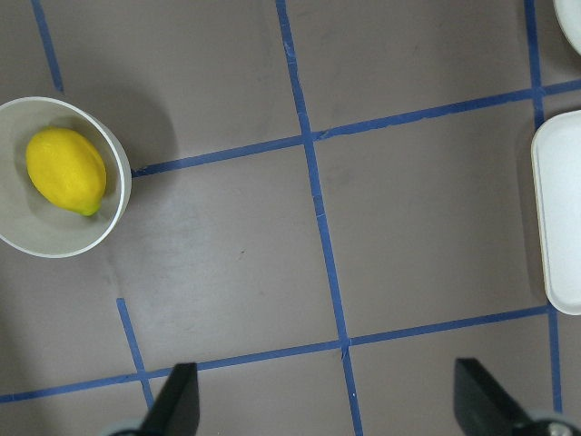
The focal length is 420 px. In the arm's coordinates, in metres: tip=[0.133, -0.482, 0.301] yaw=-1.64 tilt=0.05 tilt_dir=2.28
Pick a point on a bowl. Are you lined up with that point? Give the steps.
Bowl: at (54, 238)
Spot straight below the gripper: (314, 229)
Gap right in the image: about -0.263 m
Gap up in the image: about 0.003 m
Image right, in the arm's axes = (cos(yaw), sin(yaw)) = (cos(-1.64), sin(-1.64)) = (-0.069, -0.998)
Image up, in the arm's axes = (-sin(yaw), cos(yaw)) = (0.998, -0.069)
Move = gap right * image right + gap up * image up = -0.263 * (-0.069, -0.998) + 0.003 * (0.998, -0.069) = (0.021, 0.262) m
Goal = tip + move = (0.133, -0.482) + (0.021, 0.262) = (0.154, -0.220) m
Length of the move = sqrt(0.021^2 + 0.262^2) = 0.263 m
Lined up (within 0.02 m)? 0.263 >= 0.02, so no
